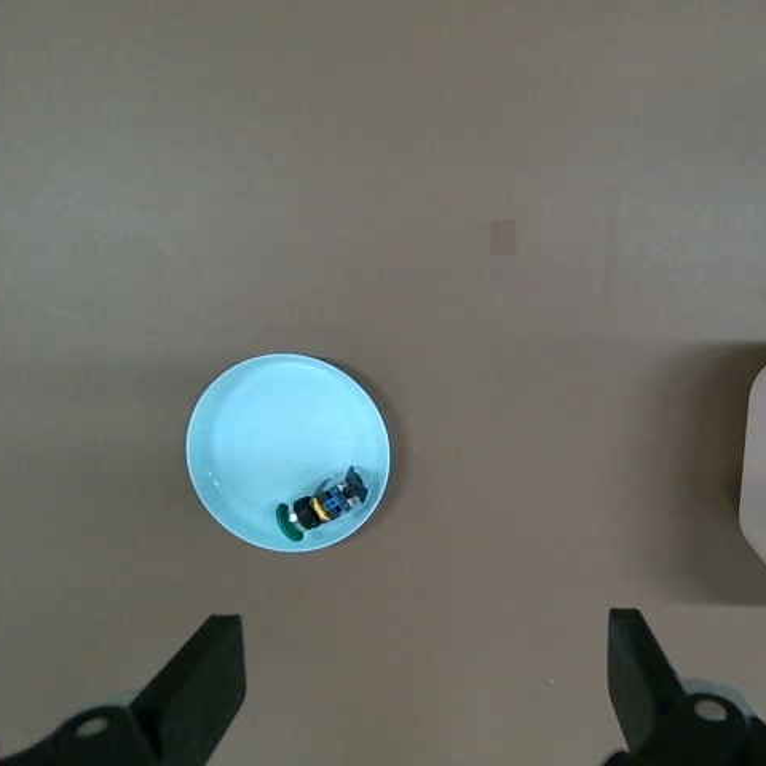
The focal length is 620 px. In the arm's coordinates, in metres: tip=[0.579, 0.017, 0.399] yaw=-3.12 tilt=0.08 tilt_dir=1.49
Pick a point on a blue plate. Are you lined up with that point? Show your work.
Blue plate: pixel (281, 422)
Where the gripper would land: (461, 383)
Offset right in the picture: about -0.165 m
Offset up in the picture: about -0.029 m
Picture right, in the arm's axes = (cos(yaw), sin(yaw)) = (cos(-3.12), sin(-3.12)) = (-1.000, -0.022)
Picture up, in the arm's axes = (-sin(yaw), cos(yaw)) = (0.022, -1.000)
Move = offset right * picture right + offset up * picture up = -0.165 * (-1.000, -0.022) + (-0.029) * (0.022, -1.000) = (0.164, 0.033) m
Goal = tip + move = (0.579, 0.017) + (0.164, 0.033) = (0.743, 0.050) m
Distance to move = sqrt(0.164^2 + 0.033^2) = 0.167 m
Lined up (within 0.02 m)? 0.167 >= 0.02, so no
